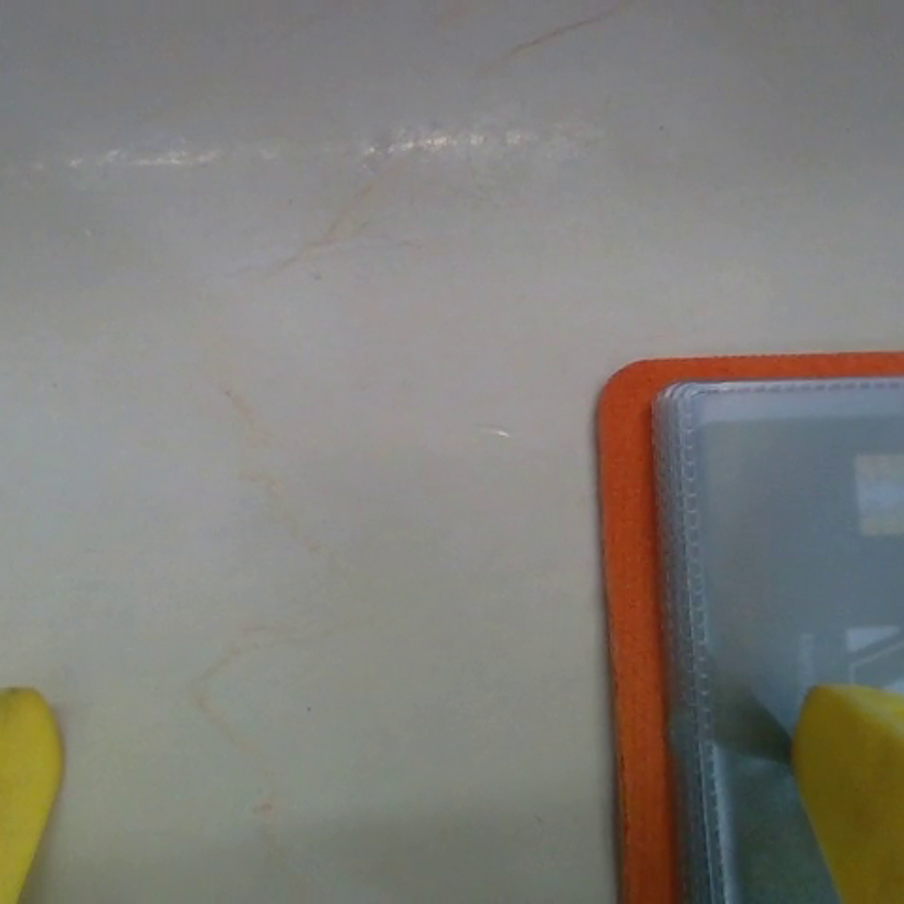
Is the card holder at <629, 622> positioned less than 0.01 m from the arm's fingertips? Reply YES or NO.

NO

